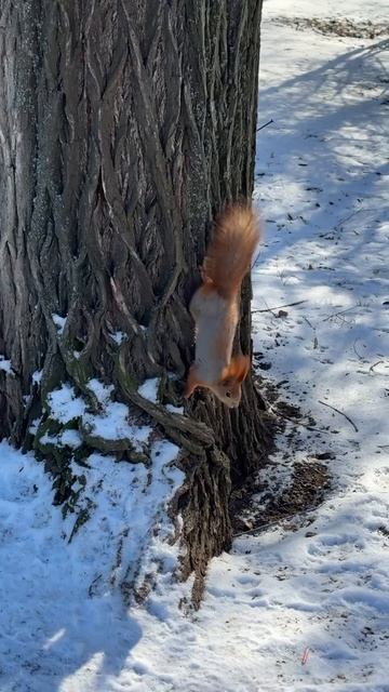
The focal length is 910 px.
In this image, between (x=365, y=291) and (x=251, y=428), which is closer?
(x=251, y=428)

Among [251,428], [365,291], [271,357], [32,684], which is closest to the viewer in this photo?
[32,684]

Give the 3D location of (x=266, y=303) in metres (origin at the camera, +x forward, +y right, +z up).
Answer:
(5.30, 0.42, 0.25)

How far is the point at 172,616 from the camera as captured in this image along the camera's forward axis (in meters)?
2.88

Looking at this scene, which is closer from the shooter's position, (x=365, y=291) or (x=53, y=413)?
(x=53, y=413)

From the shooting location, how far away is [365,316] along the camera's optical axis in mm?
5211

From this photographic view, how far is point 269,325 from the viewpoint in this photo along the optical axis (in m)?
5.04

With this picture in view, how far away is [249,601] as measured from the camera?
9.78 feet

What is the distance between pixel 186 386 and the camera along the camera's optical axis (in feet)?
10.3

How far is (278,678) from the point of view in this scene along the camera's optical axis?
8.88 feet

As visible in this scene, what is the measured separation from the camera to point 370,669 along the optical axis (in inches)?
108

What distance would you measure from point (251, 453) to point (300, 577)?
2.49 ft

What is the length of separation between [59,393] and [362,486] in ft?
4.17

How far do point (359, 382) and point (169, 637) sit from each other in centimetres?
199

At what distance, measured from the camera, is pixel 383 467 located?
374 centimetres

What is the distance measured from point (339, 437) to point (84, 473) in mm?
1329

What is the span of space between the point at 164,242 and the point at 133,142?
1.15 feet

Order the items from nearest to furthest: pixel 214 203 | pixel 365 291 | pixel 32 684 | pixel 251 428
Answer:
1. pixel 32 684
2. pixel 214 203
3. pixel 251 428
4. pixel 365 291

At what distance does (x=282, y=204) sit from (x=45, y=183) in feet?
13.8

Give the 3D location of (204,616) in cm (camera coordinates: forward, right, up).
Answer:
(291, 3, -87)

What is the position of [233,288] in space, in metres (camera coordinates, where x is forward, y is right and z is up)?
(3.09, 0.13, 0.20)

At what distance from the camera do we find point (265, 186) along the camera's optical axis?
7254 millimetres

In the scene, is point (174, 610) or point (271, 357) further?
point (271, 357)
